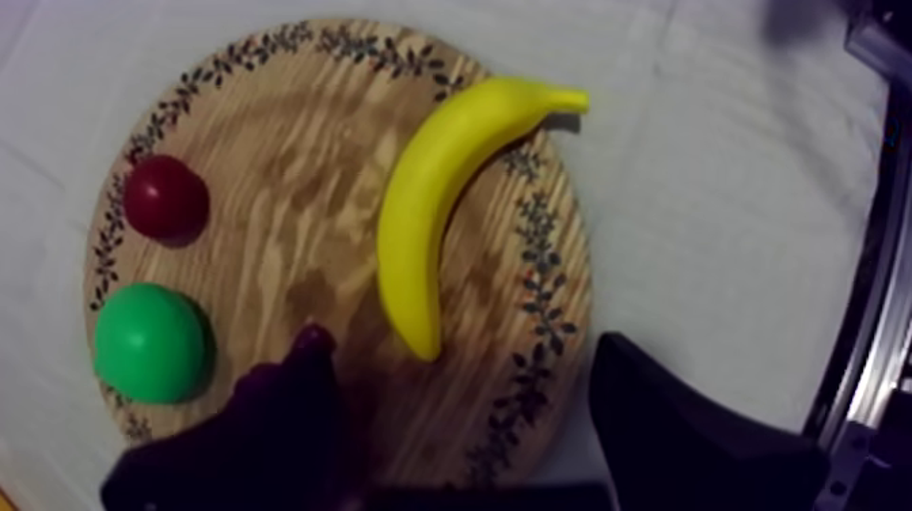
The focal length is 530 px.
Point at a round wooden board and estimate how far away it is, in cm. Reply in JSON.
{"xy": [292, 155], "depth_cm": 30.9}
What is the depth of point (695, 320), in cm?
26.2
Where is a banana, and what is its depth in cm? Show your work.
Location: (433, 204)
Edges: (384, 312), (526, 79)
Size in the image = sqrt((526 - 384)**2 + (312 - 79)**2) = 273 px
Real size ~ 13.8 cm
Depth = focal length * real size / size in the image = 530 * 13.8 / 273 = 26.8 cm
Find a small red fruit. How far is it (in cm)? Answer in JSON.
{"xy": [167, 197], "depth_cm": 26.9}
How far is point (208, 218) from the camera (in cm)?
30.4
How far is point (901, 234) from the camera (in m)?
0.246
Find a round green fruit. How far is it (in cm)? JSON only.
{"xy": [151, 340], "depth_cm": 24.5}
